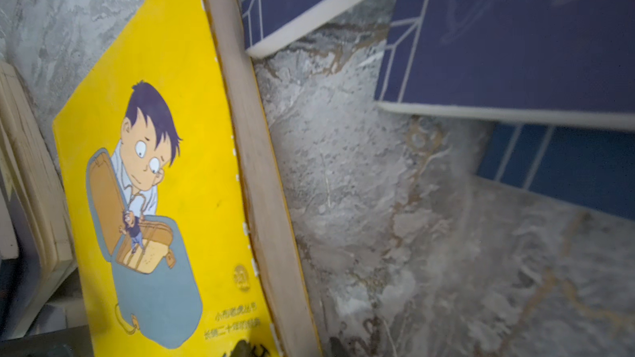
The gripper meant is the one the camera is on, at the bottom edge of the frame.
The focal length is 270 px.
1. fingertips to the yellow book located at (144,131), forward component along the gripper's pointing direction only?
2.2 in
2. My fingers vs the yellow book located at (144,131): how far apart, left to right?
Left by 2.6 in
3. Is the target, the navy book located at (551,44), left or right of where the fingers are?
Right
